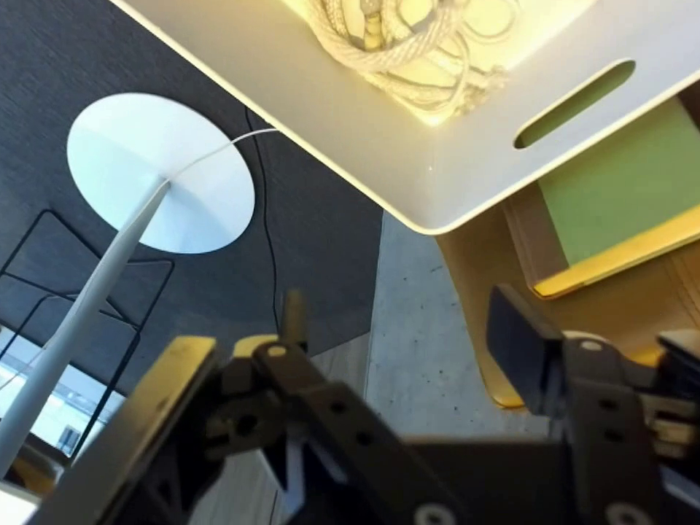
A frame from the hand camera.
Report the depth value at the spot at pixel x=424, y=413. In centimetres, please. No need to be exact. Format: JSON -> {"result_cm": 69}
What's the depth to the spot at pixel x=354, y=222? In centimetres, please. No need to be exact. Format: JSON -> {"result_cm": 158}
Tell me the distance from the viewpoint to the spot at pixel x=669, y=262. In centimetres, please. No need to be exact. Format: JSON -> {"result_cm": 38}
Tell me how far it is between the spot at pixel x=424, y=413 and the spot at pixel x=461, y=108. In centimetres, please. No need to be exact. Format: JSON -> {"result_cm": 37}
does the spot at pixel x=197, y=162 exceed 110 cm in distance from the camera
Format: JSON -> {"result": true}
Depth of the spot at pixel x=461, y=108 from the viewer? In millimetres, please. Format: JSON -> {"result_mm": 539}
